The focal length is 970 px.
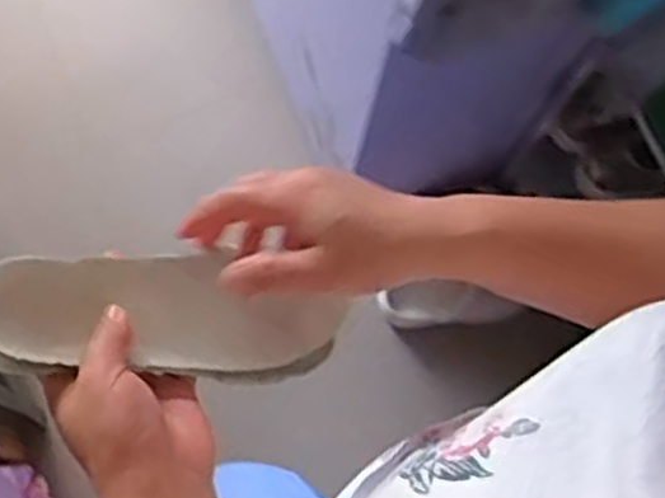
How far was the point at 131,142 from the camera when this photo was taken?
1.74 metres

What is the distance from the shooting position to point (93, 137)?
5.671ft

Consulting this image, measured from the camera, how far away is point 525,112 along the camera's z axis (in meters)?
1.25

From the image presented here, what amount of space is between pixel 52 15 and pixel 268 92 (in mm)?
396

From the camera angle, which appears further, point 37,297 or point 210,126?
point 210,126

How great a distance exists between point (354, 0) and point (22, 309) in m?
0.95

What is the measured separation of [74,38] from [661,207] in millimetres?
1364

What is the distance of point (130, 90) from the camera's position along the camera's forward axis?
5.594ft

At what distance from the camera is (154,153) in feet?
5.74

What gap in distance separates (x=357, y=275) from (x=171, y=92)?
4.230ft

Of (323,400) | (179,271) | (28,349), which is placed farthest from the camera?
(323,400)

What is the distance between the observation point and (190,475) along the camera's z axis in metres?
0.45

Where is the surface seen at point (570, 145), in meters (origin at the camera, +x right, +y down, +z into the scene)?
(0.287, -0.125, 1.184)

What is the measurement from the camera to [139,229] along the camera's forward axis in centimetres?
177.3

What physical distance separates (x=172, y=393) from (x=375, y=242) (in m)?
0.14

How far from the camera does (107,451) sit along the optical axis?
444 mm

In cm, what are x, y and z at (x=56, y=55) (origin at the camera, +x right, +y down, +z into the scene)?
(-48.3, -34.0, 166.9)

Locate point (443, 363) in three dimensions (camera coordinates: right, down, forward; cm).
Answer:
(16.9, 17.7, 149.3)

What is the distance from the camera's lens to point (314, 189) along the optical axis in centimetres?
49.2

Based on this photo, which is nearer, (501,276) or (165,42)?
(501,276)

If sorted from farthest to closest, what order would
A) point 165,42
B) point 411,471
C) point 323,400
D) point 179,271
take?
point 165,42 → point 323,400 → point 179,271 → point 411,471

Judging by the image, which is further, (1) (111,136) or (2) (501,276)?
(1) (111,136)
